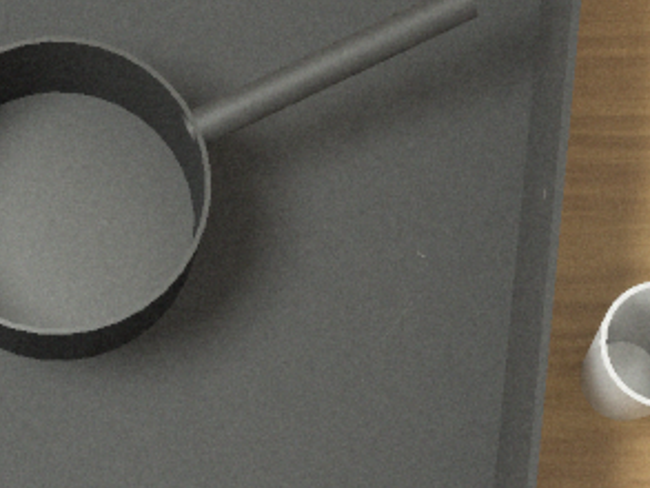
What is the depth value of pixel (54, 169)?
4.7 ft
Can you tell how far pixel (438, 418) is from the camera?
4.6 ft
How far is pixel (127, 375) located from the pot at pixel (94, 178)?
0.4 ft
How far away does the pot at pixel (94, 178) sit from the point where this was shot?
4.7 ft
Is pixel (473, 273) at less than 4 ft from the camera?
no
What is the true 3D distance from pixel (373, 209) to pixel (438, 418)?
0.4 ft
